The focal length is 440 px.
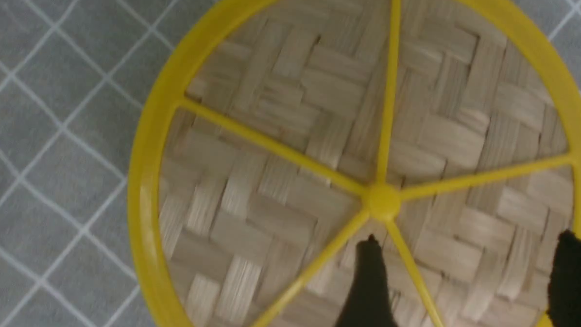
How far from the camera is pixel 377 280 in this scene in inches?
3.65

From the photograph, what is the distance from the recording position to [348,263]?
18.3cm

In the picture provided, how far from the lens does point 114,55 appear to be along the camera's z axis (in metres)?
0.228

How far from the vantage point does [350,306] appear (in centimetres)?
8.6

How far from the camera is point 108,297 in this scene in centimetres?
22.1

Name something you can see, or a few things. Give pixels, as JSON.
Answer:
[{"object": "lid", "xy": [278, 188]}, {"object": "knob", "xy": [380, 200]}]

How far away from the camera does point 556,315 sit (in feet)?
0.343

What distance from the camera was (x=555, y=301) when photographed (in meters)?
0.106

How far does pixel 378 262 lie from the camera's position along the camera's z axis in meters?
0.100
